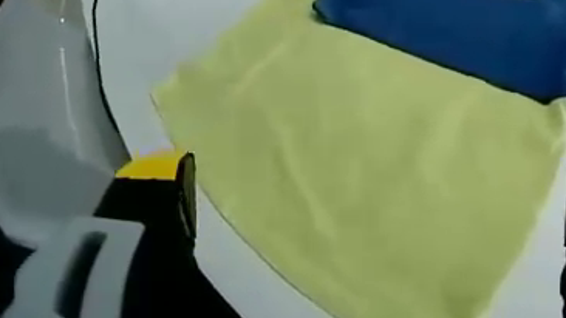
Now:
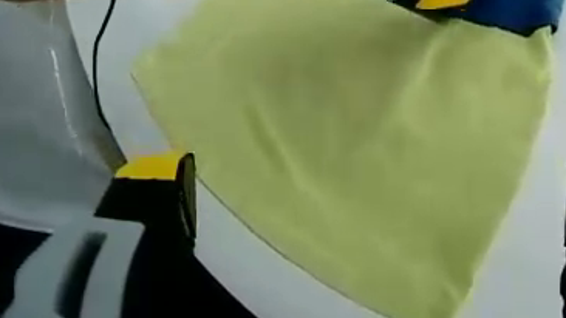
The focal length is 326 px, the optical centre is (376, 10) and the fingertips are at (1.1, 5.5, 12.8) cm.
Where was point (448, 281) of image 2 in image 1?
out of view
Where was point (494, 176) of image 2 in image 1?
[503, 232]
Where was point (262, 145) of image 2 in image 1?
[282, 185]
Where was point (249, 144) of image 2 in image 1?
[271, 183]
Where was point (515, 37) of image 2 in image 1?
[534, 104]
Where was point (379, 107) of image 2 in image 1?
[399, 158]
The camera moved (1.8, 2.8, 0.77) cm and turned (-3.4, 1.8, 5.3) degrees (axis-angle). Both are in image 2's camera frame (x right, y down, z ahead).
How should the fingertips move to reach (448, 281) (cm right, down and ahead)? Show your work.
In image 1: out of view, so can't triangulate
Depth ≈ 13.3 cm
Right of the camera ≈ 4.0 cm
Down from the camera ≈ 15.3 cm
From the fingertips = (right, down, depth) − fingertips = (4.0, 15.3, 13.3) − (1.1, 5.5, 12.8) = (2.9, 9.8, 0.5) cm
Between the fingers? no
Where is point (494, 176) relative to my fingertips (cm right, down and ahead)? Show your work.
In image 1: (503, 232)
Lens distortion: too large to triangulate
Depth ≈ 17.5 cm
Right of the camera ≈ 7.3 cm
Down from the camera ≈ 10.4 cm
From the fingertips = (right, down, depth) − fingertips = (7.3, 10.4, 17.5) − (1.1, 5.5, 12.8) = (6.2, 4.9, 4.7) cm
Between the fingers? no
